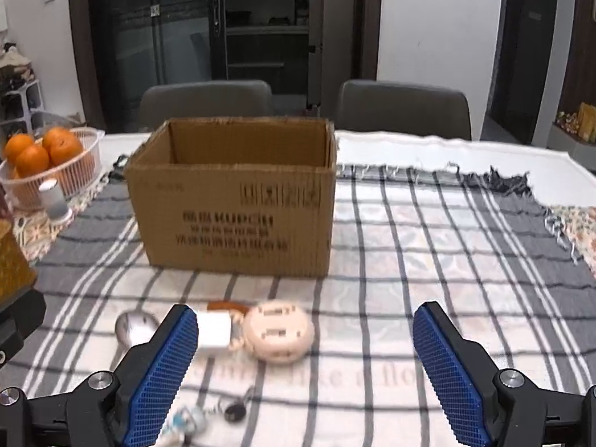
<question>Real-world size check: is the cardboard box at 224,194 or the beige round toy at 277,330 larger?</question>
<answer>the cardboard box</answer>
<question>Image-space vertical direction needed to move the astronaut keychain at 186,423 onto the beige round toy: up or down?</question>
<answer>up</answer>
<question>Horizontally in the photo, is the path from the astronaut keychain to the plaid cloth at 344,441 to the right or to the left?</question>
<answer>right</answer>
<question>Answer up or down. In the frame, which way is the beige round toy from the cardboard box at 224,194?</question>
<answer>down</answer>
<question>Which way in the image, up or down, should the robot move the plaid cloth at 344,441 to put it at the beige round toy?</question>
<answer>up</answer>
